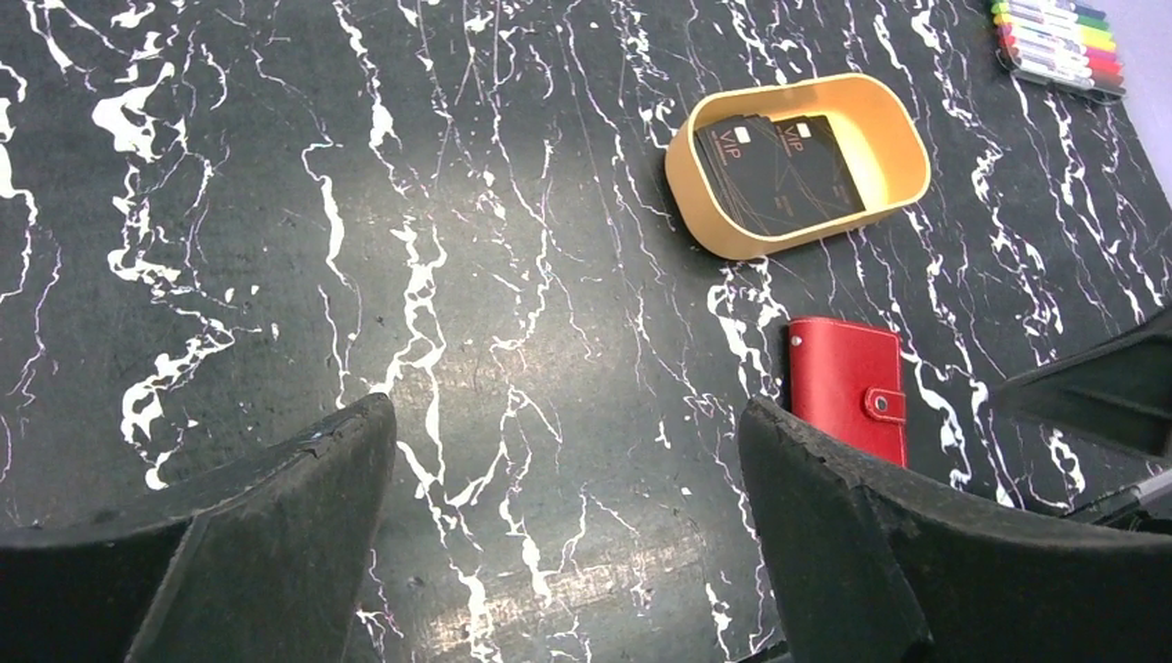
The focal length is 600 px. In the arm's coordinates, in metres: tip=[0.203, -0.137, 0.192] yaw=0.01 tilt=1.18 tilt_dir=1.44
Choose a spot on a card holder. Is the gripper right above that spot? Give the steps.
Card holder: at (847, 399)
Going straight down, the gripper lands at: (461, 460)
Offset right in the picture ≈ 0.234 m
Offset up in the picture ≈ 0.041 m
Picture right, in the arm's axes = (cos(yaw), sin(yaw)) = (cos(0.01), sin(0.01)) = (1.000, 0.010)
Picture up, in the arm's axes = (-sin(yaw), cos(yaw)) = (-0.010, 1.000)
Move = offset right × picture right + offset up × picture up = 0.234 × (1.000, 0.010) + 0.041 × (-0.010, 1.000) = (0.234, 0.043) m
Target = tip + move = (0.203, -0.137) + (0.234, 0.043) = (0.437, -0.094) m
Distance to move = √(0.234² + 0.043²) = 0.238 m
Lined up (within 0.02 m)? 0.238 ≥ 0.02, so no
